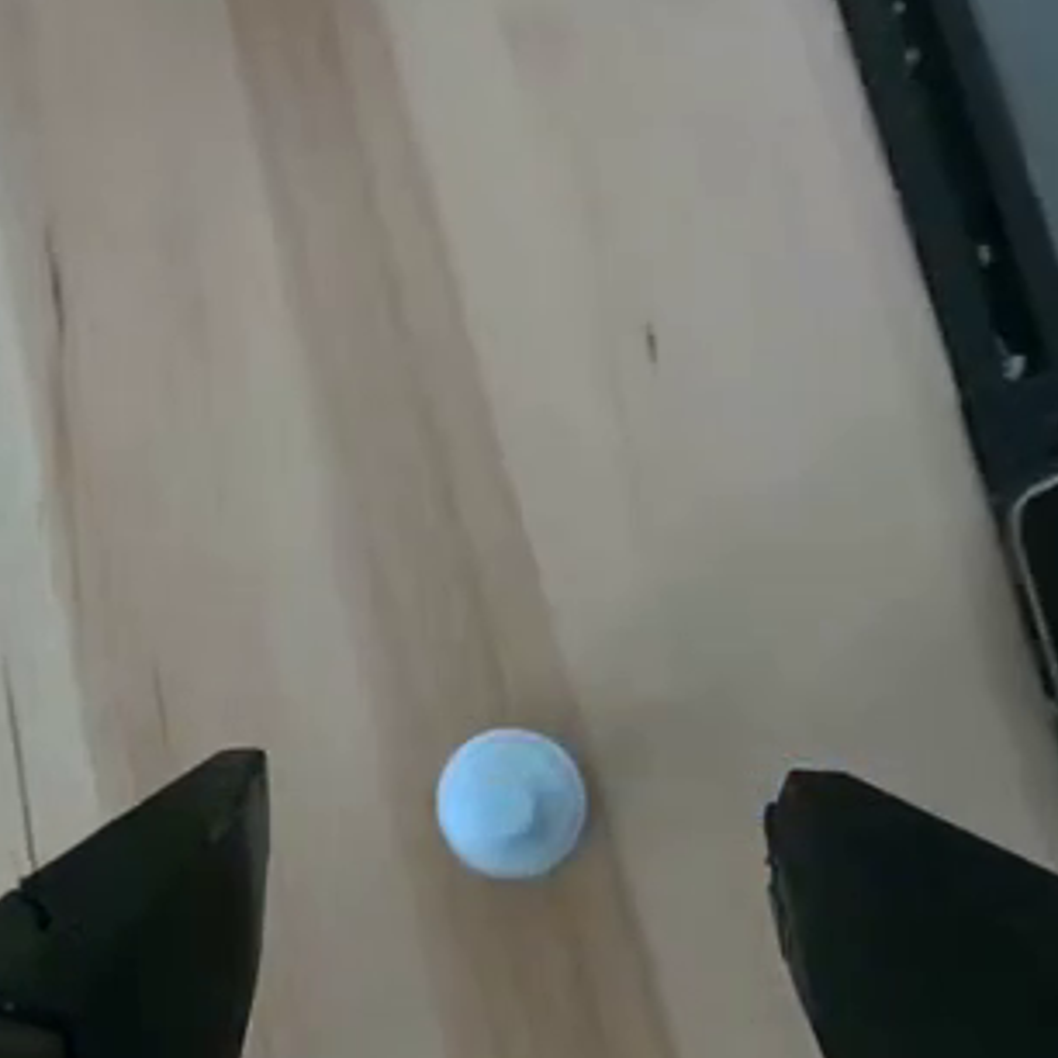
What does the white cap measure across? approx. 0.7 inches
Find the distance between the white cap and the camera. approx. 5.2 inches
